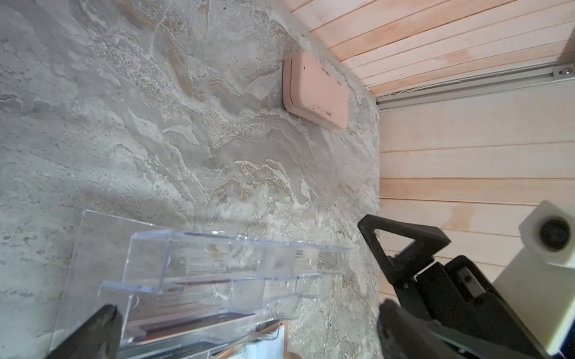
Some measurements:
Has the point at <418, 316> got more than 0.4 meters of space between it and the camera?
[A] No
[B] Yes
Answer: A
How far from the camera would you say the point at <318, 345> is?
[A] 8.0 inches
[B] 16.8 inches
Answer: B
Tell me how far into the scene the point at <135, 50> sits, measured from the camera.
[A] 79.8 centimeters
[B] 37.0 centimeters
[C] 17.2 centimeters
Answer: C
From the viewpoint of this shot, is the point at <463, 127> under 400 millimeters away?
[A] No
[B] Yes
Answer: A
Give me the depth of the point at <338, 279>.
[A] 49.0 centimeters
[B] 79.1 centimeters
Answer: A
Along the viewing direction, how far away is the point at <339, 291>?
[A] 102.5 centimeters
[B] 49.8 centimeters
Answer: B
